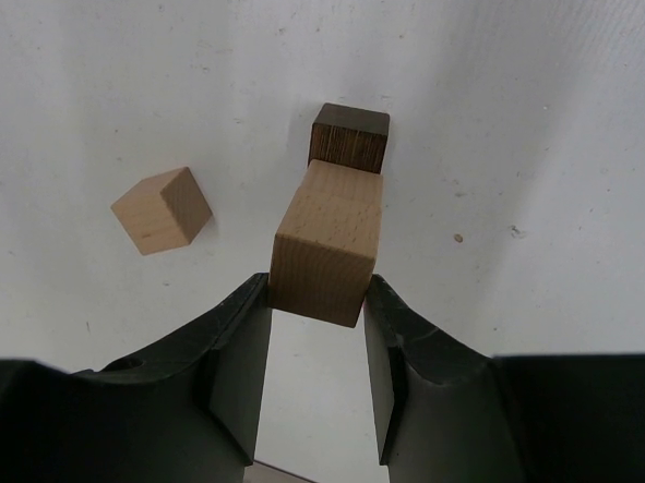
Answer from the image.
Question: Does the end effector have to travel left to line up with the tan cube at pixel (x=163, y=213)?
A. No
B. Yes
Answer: B

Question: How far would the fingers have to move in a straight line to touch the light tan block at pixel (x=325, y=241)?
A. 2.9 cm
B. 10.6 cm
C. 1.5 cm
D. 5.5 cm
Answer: A

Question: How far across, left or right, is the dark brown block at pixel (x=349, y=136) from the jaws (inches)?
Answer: 0.5 in to the right

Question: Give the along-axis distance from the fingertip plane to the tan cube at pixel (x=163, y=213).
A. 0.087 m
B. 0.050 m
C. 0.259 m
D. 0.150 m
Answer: B

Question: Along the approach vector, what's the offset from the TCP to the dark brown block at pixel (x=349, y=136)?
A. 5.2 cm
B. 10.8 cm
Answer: A

